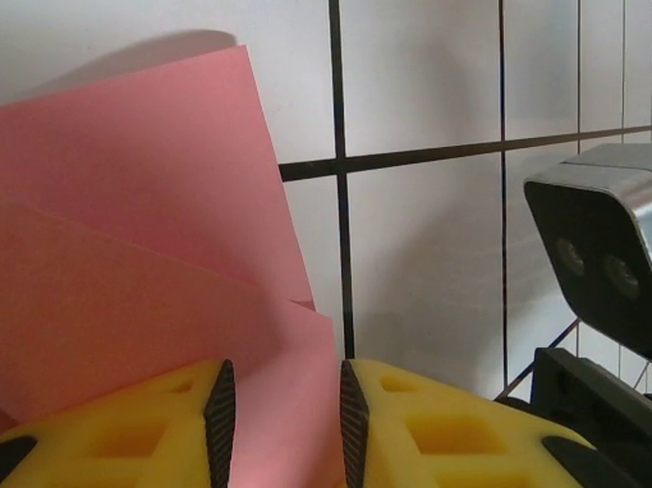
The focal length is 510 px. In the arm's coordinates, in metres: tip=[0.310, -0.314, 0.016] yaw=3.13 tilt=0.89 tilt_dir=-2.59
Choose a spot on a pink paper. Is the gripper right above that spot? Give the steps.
Pink paper: at (50, 314)
Spot straight below the gripper: (252, 368)
Gap right in the picture ~ -0.039 m
Gap up in the picture ~ 0.018 m
Picture right, in the arm's axes = (cos(yaw), sin(yaw)) = (cos(3.13), sin(3.13)) = (-1.000, 0.012)
Picture up, in the arm's axes = (-sin(yaw), cos(yaw)) = (-0.012, -1.000)
Move = gap right * picture right + gap up * picture up = -0.039 * (-1.000, 0.012) + 0.018 * (-0.012, -1.000) = (0.039, -0.018) m
New position = tip + move = (0.310, -0.314) + (0.039, -0.018) = (0.349, -0.332) m
Length of the move = sqrt(0.039**2 + (-0.018)**2) = 0.043 m
Lined up (within 0.02 m)? 0.043 >= 0.02, so no
